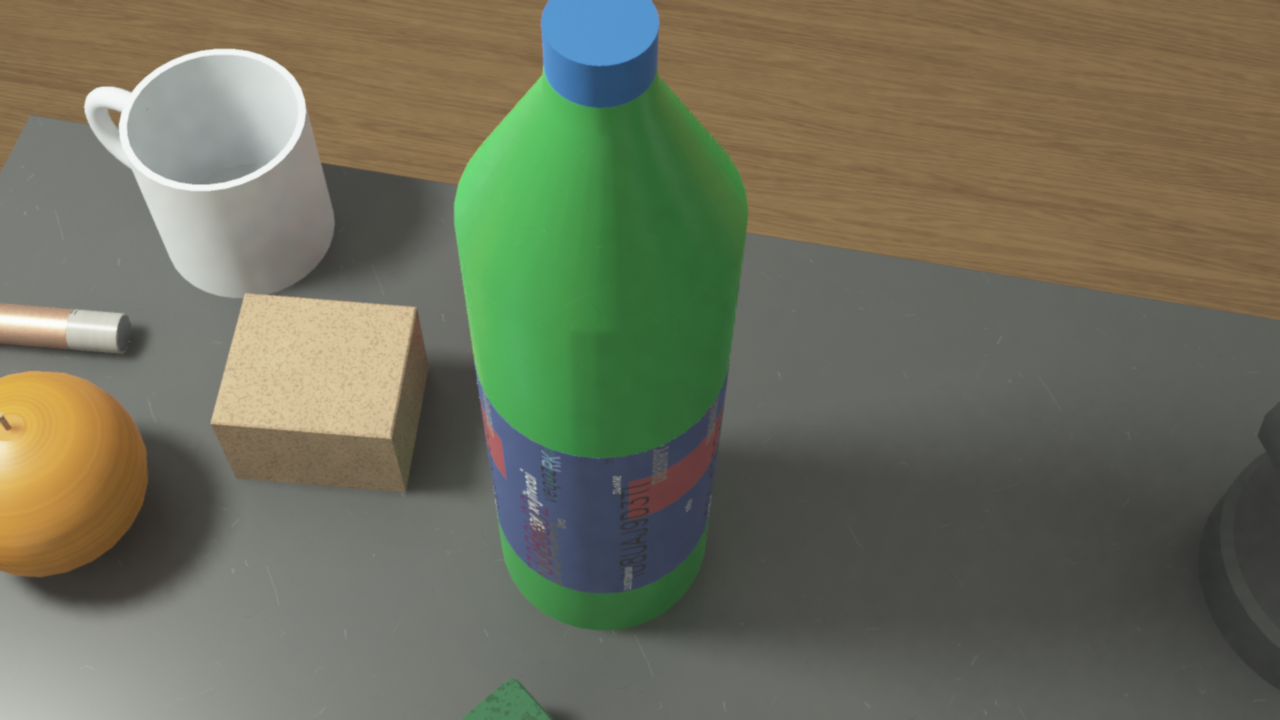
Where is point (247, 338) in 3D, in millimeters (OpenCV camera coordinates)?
(-166, -9, 639)

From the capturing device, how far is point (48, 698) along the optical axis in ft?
2.00

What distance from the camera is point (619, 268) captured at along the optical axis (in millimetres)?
420

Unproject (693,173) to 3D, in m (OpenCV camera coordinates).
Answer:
(0.015, -0.052, 0.421)

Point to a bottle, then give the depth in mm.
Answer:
[601,319], 428 mm

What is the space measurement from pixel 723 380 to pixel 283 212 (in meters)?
0.26

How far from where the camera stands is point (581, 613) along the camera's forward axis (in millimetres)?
614

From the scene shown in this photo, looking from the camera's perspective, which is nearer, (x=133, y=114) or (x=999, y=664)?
(x=999, y=664)

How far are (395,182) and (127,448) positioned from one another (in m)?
0.20

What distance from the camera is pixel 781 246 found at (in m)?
0.73

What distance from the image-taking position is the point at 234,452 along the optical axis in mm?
639

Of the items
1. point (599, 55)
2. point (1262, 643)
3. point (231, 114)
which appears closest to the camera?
point (599, 55)

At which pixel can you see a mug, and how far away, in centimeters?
(218, 142), 72.8 centimeters

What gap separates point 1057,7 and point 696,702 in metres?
1.66

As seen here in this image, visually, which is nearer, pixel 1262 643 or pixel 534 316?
pixel 534 316

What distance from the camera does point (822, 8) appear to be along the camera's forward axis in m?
2.04

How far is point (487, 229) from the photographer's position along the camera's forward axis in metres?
0.43

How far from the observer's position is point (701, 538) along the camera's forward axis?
2.005 ft

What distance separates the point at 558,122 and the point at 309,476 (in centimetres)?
30.2
